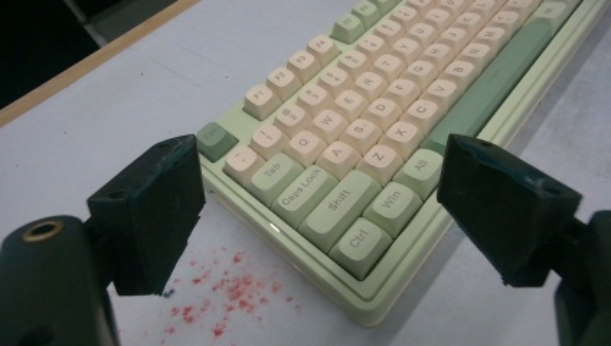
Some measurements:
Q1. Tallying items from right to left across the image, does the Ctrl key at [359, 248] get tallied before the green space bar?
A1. No

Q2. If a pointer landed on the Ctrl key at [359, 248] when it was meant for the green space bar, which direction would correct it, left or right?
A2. Right

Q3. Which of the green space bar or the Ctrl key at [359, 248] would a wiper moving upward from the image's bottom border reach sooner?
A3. The Ctrl key

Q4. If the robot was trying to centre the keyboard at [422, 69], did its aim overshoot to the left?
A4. Yes

